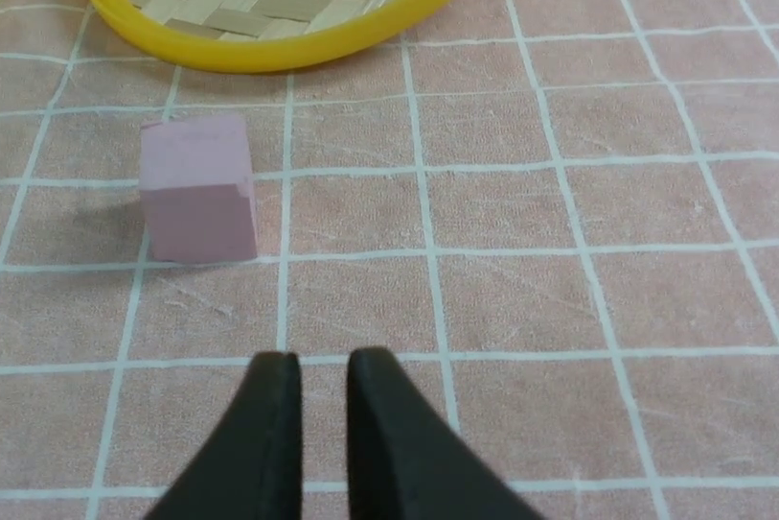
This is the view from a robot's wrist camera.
**Question:** What is the distance between the camera and the pink cube at <194, 180>, in inches? Tell me briefly.
**Answer:** About 10.6 in.

**Question:** Does the pink cube at <194, 180> surpass 0.8 in in width?
**Answer:** yes

